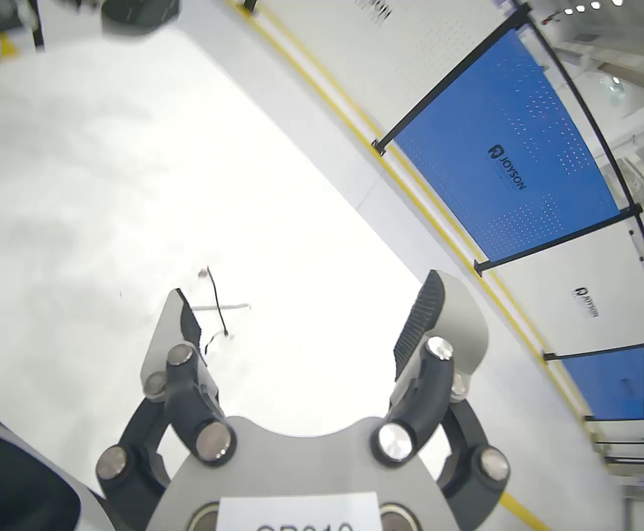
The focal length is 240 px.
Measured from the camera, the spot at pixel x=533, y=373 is 2.3 m away.
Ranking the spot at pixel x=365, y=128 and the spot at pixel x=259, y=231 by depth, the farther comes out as the spot at pixel x=365, y=128.
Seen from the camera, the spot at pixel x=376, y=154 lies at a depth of 1.9 m.
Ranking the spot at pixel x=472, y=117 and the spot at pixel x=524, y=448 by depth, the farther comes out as the spot at pixel x=524, y=448.
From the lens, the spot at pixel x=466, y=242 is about 2.2 m away.
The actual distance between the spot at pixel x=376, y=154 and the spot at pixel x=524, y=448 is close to 2.6 m.
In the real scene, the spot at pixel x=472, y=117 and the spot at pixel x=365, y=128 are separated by 0.7 m, point to point.
